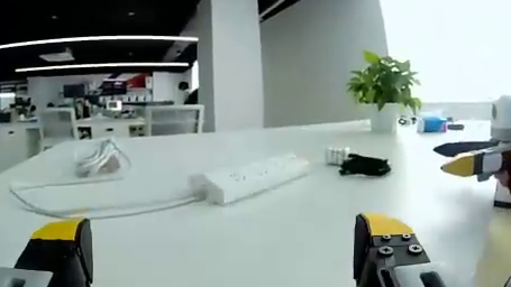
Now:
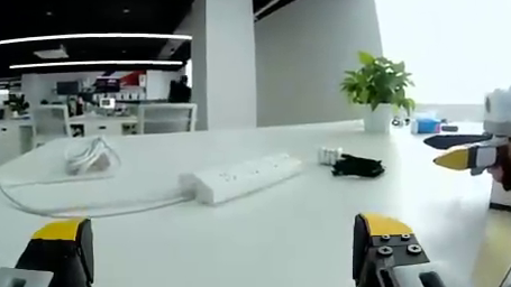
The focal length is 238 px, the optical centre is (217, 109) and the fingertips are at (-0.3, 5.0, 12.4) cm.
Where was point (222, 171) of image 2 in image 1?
[232, 172]
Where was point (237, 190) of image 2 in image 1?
[245, 190]
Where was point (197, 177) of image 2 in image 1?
[207, 178]
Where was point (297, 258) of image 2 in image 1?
[304, 256]
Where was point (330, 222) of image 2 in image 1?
[338, 221]
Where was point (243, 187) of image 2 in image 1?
[250, 188]
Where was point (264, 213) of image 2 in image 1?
[272, 213]
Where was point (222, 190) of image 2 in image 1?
[233, 190]
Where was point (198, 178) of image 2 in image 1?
[208, 179]
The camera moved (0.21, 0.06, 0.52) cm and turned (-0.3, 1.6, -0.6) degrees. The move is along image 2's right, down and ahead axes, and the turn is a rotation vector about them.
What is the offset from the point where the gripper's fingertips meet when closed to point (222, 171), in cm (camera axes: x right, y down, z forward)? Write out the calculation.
Same point in image 1: (232, 172)
Lens distortion: small
Without the rotation = (232, 172) rotated by (0.3, -1.6, 0.6) degrees = (225, 171)
Shift in x = 225 - 222 = 3 px, too small to triangulate
Estimated depth ≈ 33.3 cm
Right of the camera ≈ 0.8 cm
Down from the camera ≈ 8.9 cm
From the fingertips = (right, down, depth) - fingertips = (0.8, 8.9, 33.3) - (-0.3, 5.0, 12.4) = (1.1, 3.9, 20.9) cm
Between the fingers? no
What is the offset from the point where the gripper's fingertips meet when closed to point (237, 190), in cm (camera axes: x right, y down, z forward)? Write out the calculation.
Same point in image 1: (245, 190)
Lens distortion: small
Without the rotation = (245, 190) rotated by (0.3, -1.6, 0.6) degrees = (237, 189)
Shift in y = 189 - 190 = -1 px, too small to triangulate
Estimated depth ≈ 31.2 cm
Right of the camera ≈ 2.8 cm
Down from the camera ≈ 11.0 cm
From the fingertips = (right, down, depth) - fingertips = (2.8, 11.0, 31.2) - (-0.3, 5.0, 12.4) = (3.1, 6.0, 18.8) cm
Between the fingers? no
